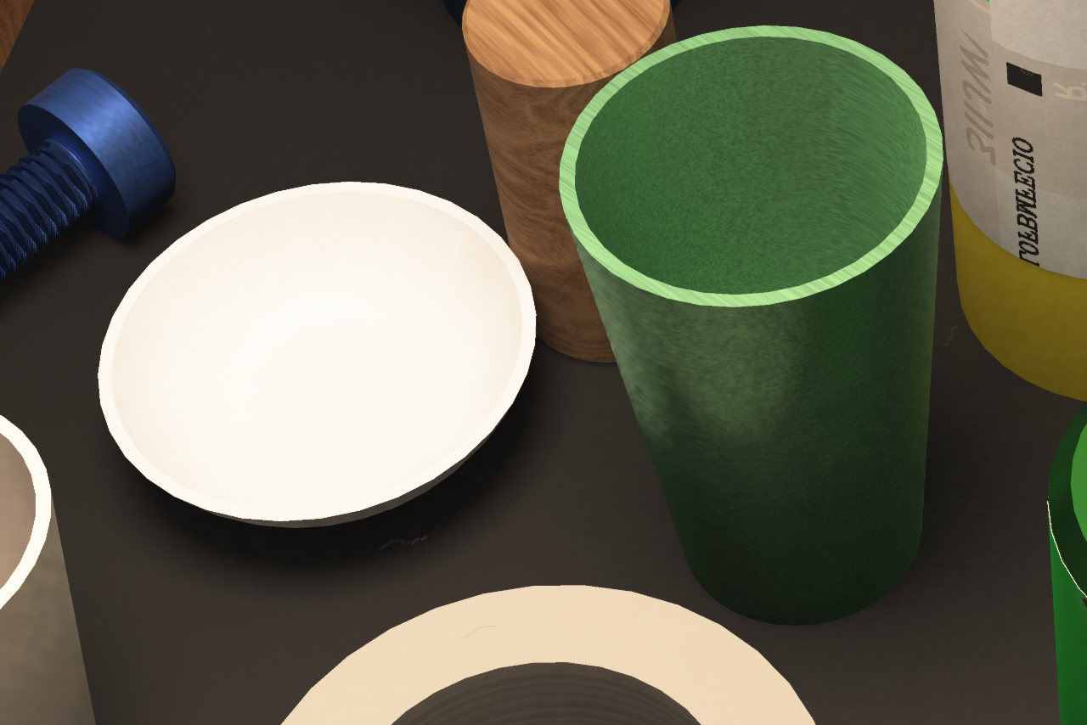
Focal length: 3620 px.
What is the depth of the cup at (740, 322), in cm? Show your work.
Actual span ≈ 6.5 cm
Opposite edges: (600, 315), (933, 334)
Span in the image = √((933 − 600)² + (334 − 315)²) = 334 px
Depth = focal length × actual span / span in the image = 3620 × 6.5 / 334 = 70.4 cm
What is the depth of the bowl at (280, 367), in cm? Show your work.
Actual span ≈ 9.6 cm
Opposite edges: (108, 425), (529, 285)
Span in the image = √((529 − 108)² + (425 − 285)²) = 444 px
Depth = focal length × actual span / span in the image = 3620 × 9.6 / 444 = 78.3 cm
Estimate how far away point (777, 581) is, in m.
0.736
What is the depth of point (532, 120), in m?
0.746
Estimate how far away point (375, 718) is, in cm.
69.0
